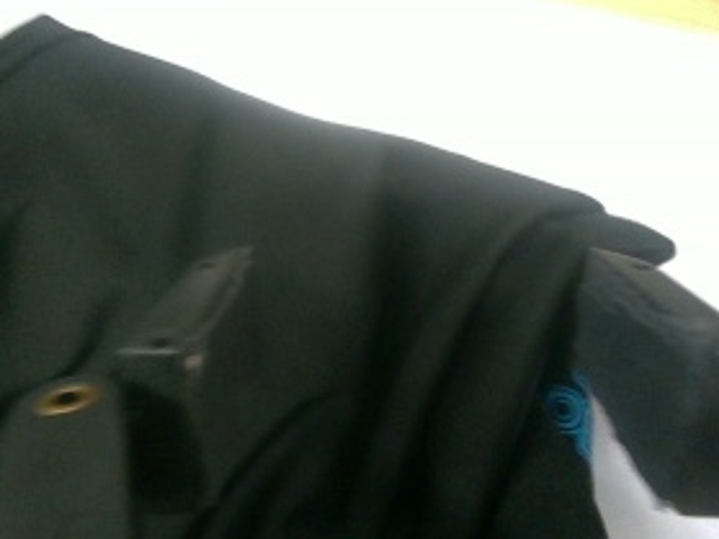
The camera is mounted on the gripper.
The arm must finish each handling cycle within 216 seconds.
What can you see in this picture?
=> There is a dark piece of fabric with a bit of bright blue detail, along with dark gripper fingers, on a white surface.
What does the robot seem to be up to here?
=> It seems to be handling a piece of dark cloth with its gripper.
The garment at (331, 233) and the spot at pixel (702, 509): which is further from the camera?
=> garment at (331, 233)
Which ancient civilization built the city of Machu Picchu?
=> The Inca
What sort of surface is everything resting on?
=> It looks like a plain, bright white surface with a bit of yellow beyond it in one corner.
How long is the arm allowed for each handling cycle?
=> 216 seconds
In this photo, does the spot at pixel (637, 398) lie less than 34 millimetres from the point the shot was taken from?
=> No.
